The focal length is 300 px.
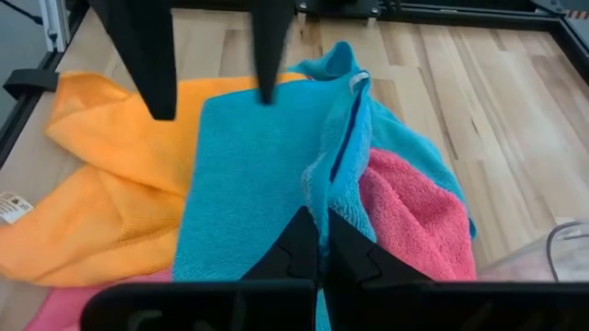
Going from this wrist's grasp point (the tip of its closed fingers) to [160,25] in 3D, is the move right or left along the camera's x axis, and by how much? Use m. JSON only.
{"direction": "left", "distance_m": 0.069}

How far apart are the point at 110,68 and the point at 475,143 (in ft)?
1.508

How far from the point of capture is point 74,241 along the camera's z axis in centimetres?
24.5

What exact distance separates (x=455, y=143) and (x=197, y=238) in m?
0.311

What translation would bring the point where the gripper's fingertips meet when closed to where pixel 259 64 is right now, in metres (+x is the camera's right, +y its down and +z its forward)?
(-0.022, -0.058, 0.005)

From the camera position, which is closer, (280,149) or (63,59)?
(280,149)

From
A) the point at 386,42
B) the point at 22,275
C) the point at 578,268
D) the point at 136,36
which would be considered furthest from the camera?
the point at 386,42

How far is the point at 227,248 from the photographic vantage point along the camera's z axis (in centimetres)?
20.9

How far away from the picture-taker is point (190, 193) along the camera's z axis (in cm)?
24.5

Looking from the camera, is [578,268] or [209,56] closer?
[578,268]

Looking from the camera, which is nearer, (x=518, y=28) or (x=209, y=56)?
(x=209, y=56)

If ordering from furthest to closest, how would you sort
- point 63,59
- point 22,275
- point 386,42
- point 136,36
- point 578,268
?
point 386,42, point 63,59, point 578,268, point 22,275, point 136,36

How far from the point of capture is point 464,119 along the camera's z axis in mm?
379

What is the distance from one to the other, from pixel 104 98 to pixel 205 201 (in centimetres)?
19.2

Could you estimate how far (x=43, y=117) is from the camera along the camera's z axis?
324 mm

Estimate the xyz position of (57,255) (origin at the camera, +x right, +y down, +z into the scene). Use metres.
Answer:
(-0.184, 0.069, 0.233)

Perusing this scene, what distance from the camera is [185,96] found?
0.338 m

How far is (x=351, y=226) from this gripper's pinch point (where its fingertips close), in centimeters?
2.3

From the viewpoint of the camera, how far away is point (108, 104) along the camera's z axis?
315mm

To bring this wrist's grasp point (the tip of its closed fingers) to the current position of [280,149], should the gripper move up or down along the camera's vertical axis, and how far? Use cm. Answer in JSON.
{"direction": "up", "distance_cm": 3.5}

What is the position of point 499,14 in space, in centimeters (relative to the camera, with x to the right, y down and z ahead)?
(34.0, -25.0, 48.0)

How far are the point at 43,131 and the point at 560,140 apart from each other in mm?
610

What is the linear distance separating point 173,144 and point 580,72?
1.913ft

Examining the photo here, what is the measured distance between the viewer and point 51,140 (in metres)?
0.311

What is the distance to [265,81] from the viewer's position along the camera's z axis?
0.116 metres

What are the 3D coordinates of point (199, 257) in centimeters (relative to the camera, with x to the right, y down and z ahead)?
(-6.4, 6.3, 20.7)

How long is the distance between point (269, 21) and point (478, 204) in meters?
0.310
